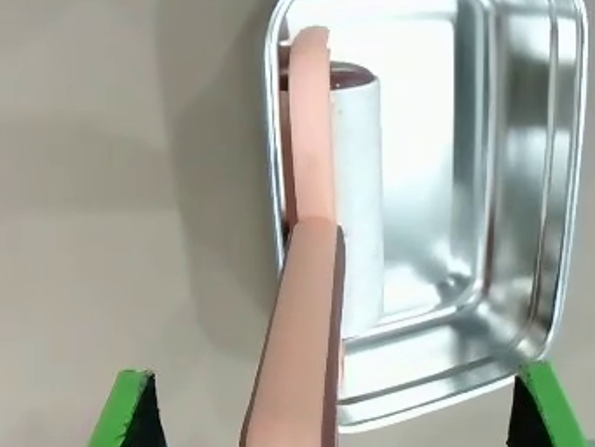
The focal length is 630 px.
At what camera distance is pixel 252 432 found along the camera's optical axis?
120 millimetres

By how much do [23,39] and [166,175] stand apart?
3.10 inches

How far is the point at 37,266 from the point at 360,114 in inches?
5.71

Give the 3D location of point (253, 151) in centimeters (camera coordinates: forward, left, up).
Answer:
(25.9, 1.8, 3.0)

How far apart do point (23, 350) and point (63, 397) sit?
3.1 centimetres

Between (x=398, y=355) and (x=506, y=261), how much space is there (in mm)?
69

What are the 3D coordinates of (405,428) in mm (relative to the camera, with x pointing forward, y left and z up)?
(345, -61, -117)

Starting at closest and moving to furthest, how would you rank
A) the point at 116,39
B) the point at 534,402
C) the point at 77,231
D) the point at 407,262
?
the point at 534,402 < the point at 116,39 < the point at 77,231 < the point at 407,262

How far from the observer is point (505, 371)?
0.276 m

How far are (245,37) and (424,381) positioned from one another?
0.549 feet

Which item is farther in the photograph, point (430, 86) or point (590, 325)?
point (590, 325)

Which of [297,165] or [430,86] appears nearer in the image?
[297,165]

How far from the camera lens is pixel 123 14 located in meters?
0.224

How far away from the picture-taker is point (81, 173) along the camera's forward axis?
0.241 metres

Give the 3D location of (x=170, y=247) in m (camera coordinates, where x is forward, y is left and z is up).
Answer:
(0.264, 0.054, -0.010)

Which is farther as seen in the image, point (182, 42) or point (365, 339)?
point (365, 339)

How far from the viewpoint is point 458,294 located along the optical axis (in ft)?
1.027

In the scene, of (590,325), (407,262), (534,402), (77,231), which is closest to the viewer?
(534,402)

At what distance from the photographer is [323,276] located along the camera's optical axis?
6.74 inches

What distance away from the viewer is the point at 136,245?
0.848 feet

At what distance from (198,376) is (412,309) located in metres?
0.110

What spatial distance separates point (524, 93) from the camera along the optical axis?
25.8 cm

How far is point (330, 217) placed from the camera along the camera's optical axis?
206 mm
